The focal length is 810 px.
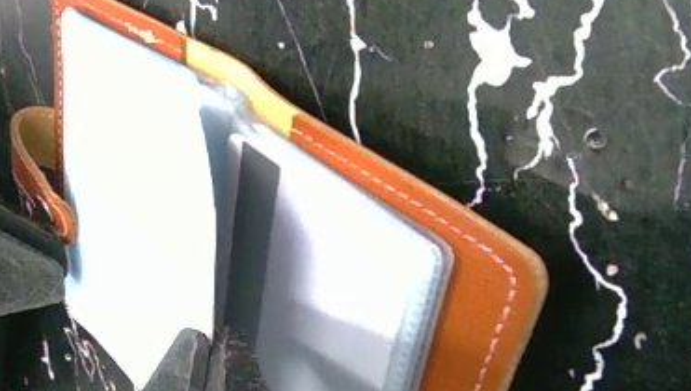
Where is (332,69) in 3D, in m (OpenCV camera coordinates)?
(-0.003, -0.023, 0.155)

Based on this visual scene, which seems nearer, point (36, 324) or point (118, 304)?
point (118, 304)

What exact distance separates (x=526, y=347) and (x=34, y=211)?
16.6cm

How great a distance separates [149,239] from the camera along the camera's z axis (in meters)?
0.192

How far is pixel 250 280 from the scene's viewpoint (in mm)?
169

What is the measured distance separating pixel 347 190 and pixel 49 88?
137 millimetres

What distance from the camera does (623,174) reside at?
0.392 ft

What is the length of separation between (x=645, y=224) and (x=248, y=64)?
0.289ft

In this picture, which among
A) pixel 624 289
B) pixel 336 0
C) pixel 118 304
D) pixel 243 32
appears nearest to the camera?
pixel 624 289

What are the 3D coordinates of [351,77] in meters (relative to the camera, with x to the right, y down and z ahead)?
(0.001, -0.022, 0.152)

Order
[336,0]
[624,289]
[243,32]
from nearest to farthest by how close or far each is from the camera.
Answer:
[624,289]
[336,0]
[243,32]

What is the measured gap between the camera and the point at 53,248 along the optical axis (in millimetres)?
216

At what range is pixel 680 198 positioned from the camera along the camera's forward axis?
0.376ft

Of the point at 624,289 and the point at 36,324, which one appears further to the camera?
the point at 36,324

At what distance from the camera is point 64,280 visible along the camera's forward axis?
21.7 cm

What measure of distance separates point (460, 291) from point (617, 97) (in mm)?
37

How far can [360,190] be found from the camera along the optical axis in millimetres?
141

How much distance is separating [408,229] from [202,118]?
5.6 cm

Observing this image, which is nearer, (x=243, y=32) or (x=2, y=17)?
(x=243, y=32)

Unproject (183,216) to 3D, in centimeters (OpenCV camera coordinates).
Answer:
(-3.6, 0.5, 17.7)

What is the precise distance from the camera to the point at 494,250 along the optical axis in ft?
0.419

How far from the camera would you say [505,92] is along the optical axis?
13.0 centimetres

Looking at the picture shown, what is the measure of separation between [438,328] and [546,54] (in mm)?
46
